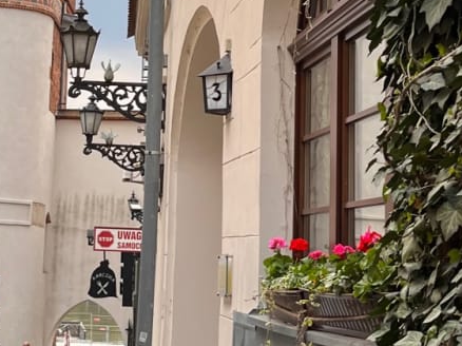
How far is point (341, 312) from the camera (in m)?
4.695
